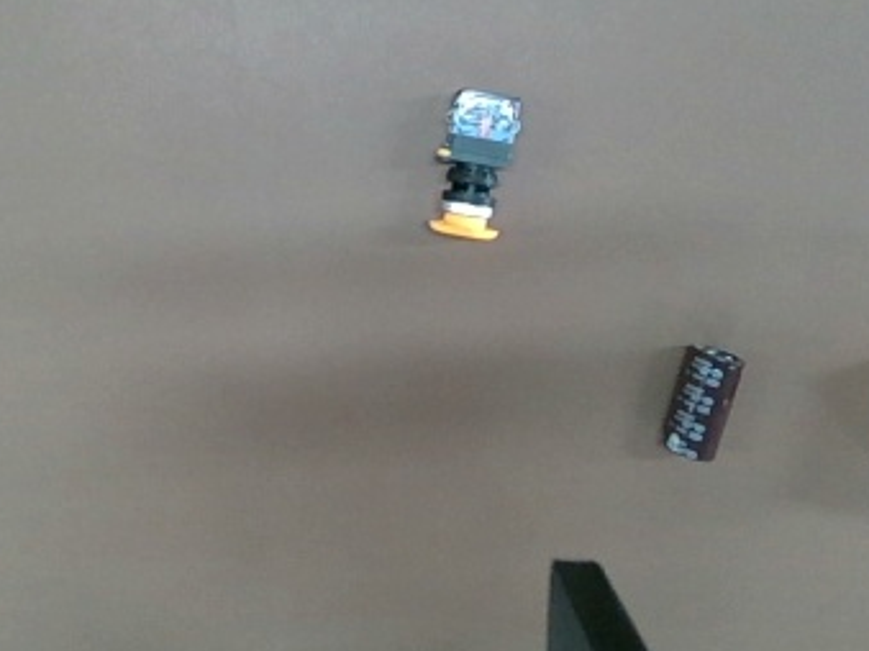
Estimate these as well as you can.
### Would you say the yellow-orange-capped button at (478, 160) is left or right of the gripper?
Going by the photo, right.

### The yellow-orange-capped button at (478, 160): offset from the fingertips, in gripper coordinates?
Move the gripper 9.2 centimetres to the right, 5.1 centimetres up and 38.3 centimetres forward.

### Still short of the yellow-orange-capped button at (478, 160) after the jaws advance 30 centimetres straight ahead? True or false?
true

